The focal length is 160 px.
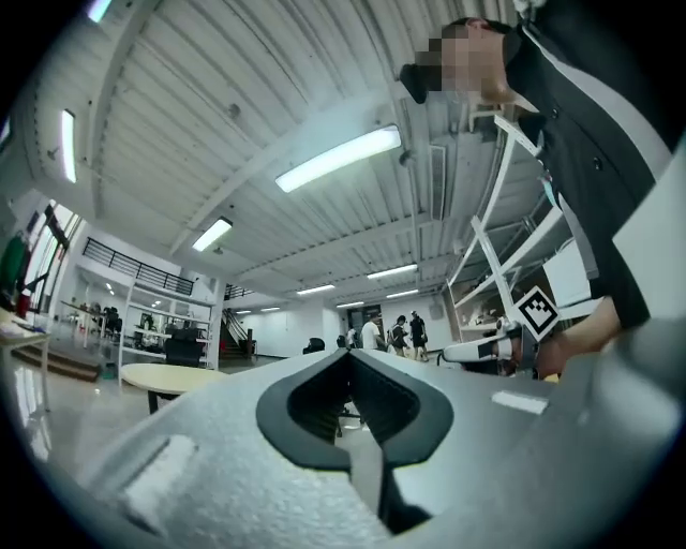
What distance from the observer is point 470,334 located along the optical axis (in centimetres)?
272.6

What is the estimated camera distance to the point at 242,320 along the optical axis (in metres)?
5.623

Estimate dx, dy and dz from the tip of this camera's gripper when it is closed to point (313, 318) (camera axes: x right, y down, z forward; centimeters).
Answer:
(-101.1, 156.8, 491.4)

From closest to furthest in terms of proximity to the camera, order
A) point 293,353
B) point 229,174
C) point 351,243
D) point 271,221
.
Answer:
point 229,174 < point 271,221 < point 351,243 < point 293,353

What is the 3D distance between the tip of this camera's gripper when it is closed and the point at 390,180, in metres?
2.235

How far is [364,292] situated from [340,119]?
4836mm

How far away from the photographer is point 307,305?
5295mm

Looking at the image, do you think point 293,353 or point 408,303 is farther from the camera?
point 408,303

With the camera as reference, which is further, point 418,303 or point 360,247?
point 418,303

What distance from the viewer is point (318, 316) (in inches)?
197.93

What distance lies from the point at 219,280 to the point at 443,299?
716.4 centimetres

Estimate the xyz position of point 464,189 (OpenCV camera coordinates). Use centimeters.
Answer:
(148.9, -98.8, 162.6)

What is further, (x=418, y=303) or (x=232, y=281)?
(x=418, y=303)

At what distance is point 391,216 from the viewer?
2.562 meters

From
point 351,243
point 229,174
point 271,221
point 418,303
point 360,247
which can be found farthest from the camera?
point 418,303

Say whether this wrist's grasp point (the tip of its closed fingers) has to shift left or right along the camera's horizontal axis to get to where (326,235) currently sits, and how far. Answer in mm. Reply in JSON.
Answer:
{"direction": "left", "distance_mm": 347}

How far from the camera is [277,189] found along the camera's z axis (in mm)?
1894

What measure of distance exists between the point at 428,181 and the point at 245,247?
3440 millimetres

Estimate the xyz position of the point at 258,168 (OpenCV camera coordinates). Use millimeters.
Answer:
(-881, -1025, 1396)

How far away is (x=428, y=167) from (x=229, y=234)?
3.326 meters

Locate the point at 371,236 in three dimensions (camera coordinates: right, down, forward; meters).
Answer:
(0.468, -0.568, 2.796)

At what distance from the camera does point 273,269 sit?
3651mm

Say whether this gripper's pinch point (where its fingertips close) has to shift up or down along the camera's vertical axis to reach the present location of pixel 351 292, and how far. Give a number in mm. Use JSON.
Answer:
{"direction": "down", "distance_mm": 731}

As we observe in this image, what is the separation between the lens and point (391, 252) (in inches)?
146.27

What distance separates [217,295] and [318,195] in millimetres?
3634

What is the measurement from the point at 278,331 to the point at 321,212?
4.453 metres

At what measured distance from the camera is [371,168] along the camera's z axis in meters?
1.742
